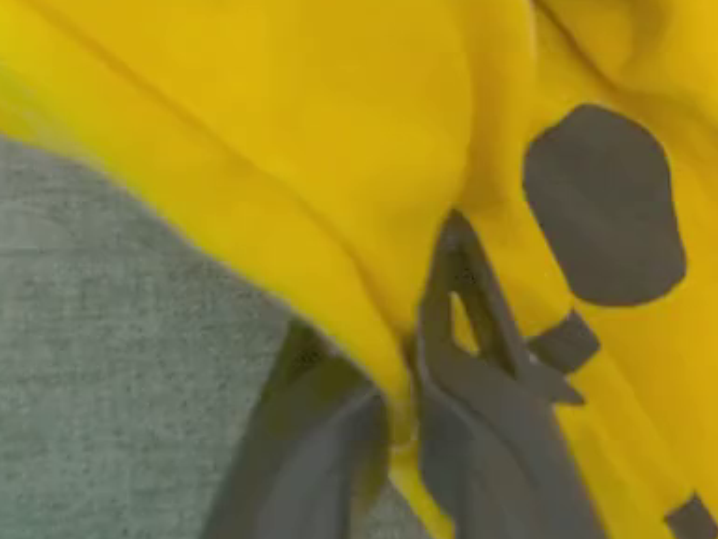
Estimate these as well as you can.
How far into the scene is pixel (196, 284), counting from the camera, in meters?
0.133
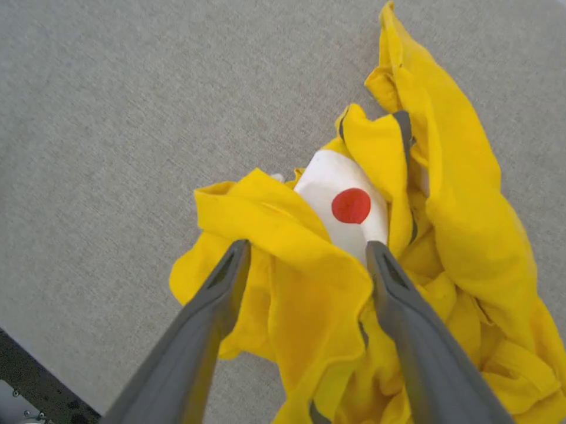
How far into the scene is pixel (322, 62), counting from the camera, in meters?
0.192
